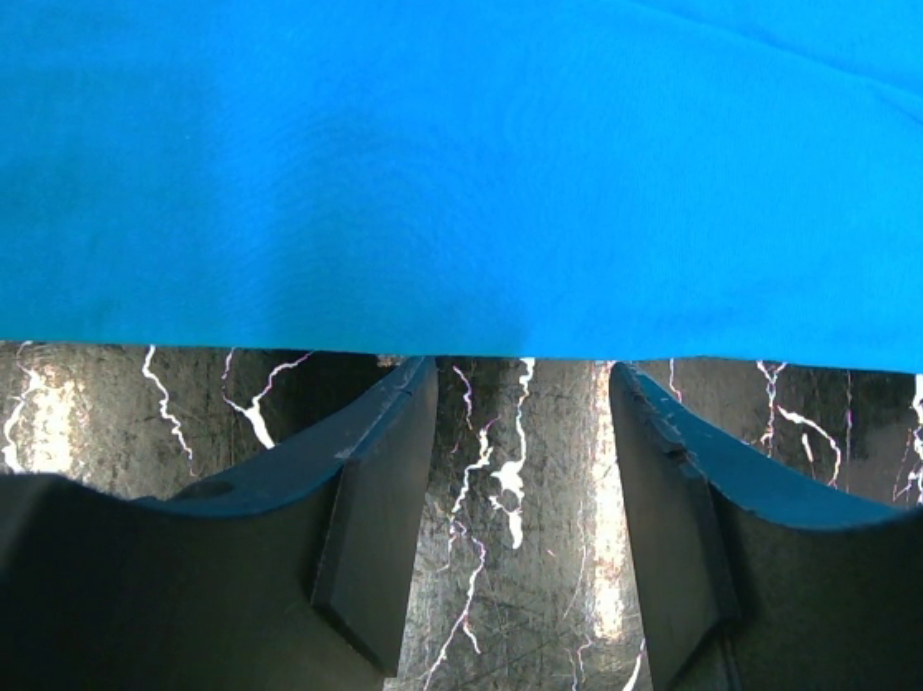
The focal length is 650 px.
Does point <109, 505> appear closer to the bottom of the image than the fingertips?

Yes.

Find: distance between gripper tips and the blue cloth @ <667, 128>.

Around 116 mm.

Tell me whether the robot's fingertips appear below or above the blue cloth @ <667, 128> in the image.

Below.

